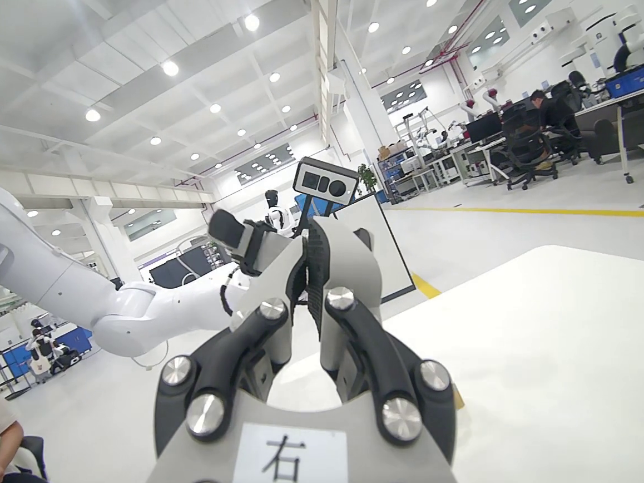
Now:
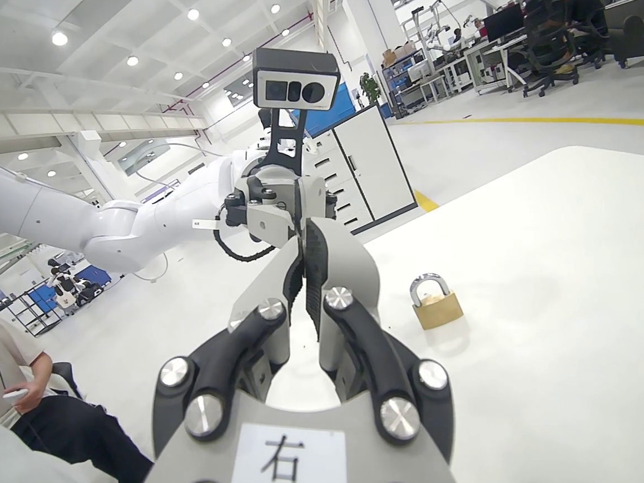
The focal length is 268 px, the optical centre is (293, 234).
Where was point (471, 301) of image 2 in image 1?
[472, 391]
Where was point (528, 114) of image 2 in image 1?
[513, 205]
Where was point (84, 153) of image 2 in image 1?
[93, 216]
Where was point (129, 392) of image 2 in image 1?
[94, 479]
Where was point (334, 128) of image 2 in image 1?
[335, 212]
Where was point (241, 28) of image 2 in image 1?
[255, 122]
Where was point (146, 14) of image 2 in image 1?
[174, 105]
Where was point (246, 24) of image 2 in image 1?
[259, 119]
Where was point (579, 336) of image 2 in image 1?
[569, 424]
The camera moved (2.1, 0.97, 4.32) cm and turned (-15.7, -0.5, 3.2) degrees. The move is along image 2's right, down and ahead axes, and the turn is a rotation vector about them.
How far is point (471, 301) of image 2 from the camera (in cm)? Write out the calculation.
In image 1: (472, 391)
Lens distortion: too large to triangulate
Depth by eye ≈ 28.0 cm
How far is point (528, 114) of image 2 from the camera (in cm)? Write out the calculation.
In image 1: (513, 205)
Lens distortion: too large to triangulate
Depth by eye ≈ 269.6 cm
